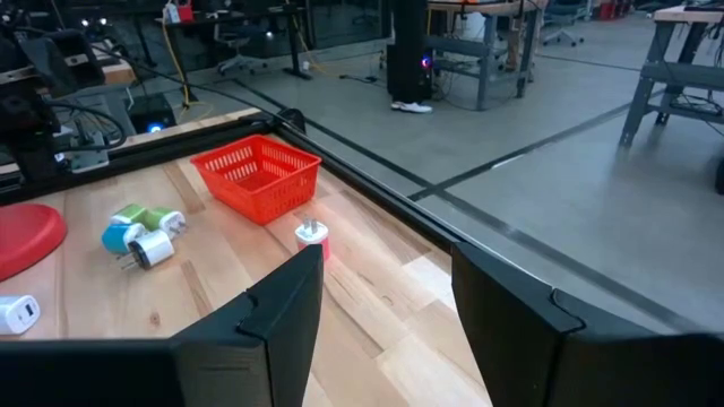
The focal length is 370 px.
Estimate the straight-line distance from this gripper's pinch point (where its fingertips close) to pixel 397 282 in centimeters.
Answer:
26.4

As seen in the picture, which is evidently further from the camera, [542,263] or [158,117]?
[158,117]

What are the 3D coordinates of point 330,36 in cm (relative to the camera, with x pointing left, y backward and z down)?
(40.2, -518.2, -231.4)

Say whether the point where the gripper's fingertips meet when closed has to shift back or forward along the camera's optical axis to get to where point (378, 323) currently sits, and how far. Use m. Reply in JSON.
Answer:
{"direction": "forward", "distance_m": 0.214}

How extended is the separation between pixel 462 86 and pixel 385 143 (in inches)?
54.08

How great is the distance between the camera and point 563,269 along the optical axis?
60.94 inches

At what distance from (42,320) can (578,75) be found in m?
4.751

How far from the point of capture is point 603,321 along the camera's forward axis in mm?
61

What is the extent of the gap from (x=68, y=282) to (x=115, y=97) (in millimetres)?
1333

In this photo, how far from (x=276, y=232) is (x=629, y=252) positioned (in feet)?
5.746

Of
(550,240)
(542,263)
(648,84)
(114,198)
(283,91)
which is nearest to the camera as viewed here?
(114,198)

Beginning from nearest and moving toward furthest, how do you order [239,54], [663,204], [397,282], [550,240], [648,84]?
[397,282], [550,240], [663,204], [648,84], [239,54]

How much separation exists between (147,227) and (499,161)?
2.314 meters

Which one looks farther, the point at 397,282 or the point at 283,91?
the point at 283,91

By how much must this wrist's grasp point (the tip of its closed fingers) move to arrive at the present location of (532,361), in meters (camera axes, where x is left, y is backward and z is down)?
(-0.021, 0.043, 0.010)

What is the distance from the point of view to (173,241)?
44.0 centimetres

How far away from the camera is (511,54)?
356.3cm

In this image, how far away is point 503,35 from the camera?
352.1 centimetres

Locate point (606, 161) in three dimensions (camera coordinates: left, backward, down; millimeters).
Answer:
(-1573, -2325, -253)

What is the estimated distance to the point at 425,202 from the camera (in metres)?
2.032

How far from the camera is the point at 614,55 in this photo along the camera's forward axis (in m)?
4.423

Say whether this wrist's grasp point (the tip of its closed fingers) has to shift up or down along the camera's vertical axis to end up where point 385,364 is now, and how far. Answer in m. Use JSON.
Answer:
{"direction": "down", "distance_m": 0.110}

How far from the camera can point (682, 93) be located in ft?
8.173

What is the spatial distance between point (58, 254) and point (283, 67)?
4955 millimetres

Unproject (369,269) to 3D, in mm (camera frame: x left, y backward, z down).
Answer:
(-10, -381, 71)

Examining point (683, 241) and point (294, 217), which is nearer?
point (294, 217)

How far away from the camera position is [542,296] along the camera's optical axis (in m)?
0.070
